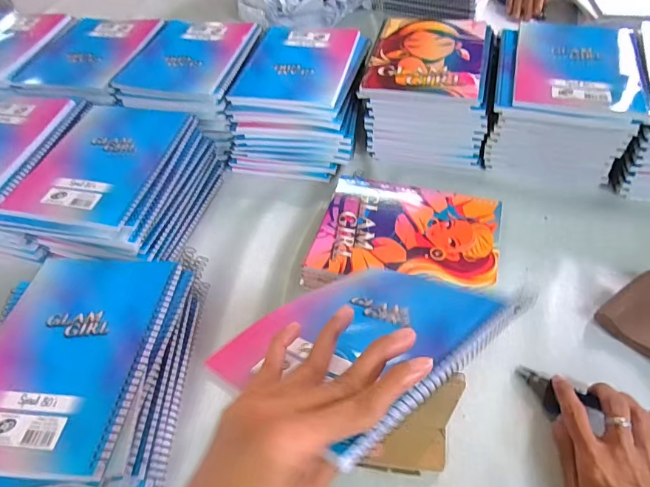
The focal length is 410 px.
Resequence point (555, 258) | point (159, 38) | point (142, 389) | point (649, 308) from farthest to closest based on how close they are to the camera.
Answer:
point (159, 38)
point (555, 258)
point (649, 308)
point (142, 389)

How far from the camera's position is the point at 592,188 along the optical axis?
21.72 inches

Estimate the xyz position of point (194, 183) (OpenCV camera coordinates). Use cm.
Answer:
(-17.4, -8.0, 55.1)

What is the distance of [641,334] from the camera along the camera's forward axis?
1.319 ft

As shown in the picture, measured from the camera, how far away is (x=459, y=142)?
566mm

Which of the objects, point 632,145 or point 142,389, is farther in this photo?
point 632,145

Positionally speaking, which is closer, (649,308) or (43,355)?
(43,355)

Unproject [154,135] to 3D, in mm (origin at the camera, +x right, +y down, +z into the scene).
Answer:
(-213, -135, 516)

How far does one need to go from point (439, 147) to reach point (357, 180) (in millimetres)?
141

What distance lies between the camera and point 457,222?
47.4 cm

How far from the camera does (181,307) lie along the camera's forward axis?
0.41 metres

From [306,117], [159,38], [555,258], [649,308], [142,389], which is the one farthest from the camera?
[159,38]

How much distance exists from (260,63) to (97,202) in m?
0.31

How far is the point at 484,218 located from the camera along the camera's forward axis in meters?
0.48

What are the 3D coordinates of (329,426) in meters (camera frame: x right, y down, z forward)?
(0.002, 0.088, 0.198)

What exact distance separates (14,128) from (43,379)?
1.154 ft

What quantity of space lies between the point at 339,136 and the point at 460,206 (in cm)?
18.1

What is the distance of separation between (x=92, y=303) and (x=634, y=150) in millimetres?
636

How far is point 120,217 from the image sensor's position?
1.416 ft

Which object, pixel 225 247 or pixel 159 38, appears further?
pixel 159 38

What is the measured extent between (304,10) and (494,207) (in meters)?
0.62

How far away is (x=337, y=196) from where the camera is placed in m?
0.51

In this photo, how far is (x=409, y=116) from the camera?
0.56 metres
